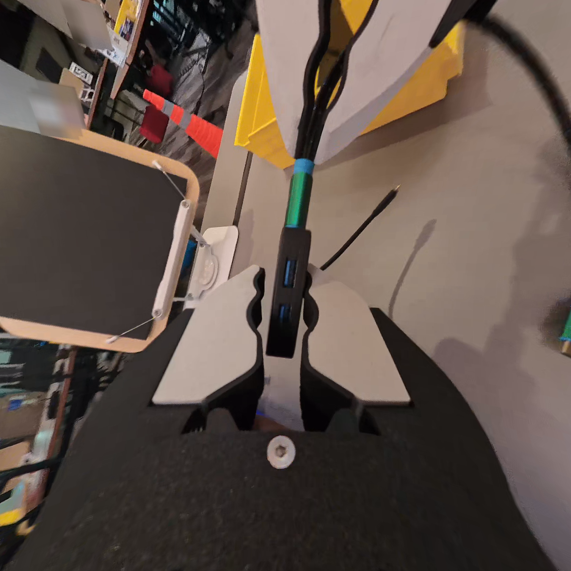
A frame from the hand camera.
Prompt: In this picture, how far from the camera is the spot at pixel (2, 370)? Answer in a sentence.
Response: The camera is separated from the spot at pixel (2, 370) by 1.25 metres.

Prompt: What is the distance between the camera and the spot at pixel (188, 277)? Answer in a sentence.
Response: The spot at pixel (188, 277) appears at a camera distance of 2.20 metres.

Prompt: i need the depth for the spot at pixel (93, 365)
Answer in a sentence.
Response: The spot at pixel (93, 365) sits 2.09 metres from the camera.

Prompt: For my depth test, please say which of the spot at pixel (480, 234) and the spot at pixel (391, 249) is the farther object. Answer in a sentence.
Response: Comparing how far the spot at pixel (480, 234) and the spot at pixel (391, 249) are from the camera, the farther is the spot at pixel (391, 249).

